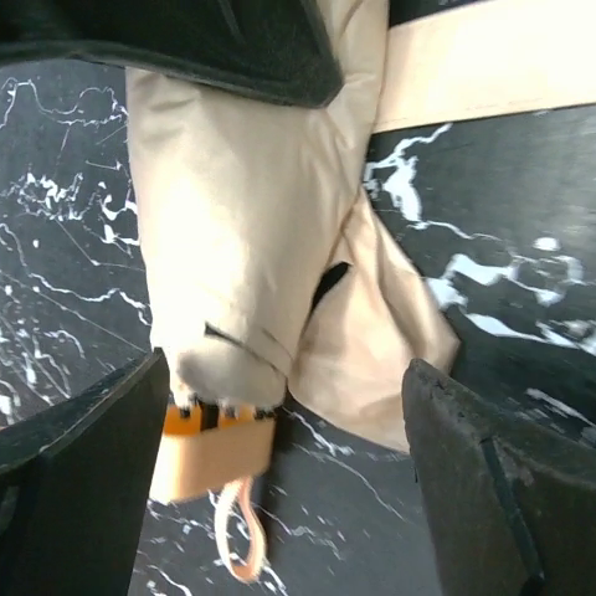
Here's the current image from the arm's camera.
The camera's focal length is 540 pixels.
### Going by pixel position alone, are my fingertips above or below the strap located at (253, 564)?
above

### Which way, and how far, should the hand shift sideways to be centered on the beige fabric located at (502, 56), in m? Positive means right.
0.060

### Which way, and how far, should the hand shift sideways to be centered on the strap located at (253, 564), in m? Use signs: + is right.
-0.013

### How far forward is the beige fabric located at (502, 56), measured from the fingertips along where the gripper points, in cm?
6.1

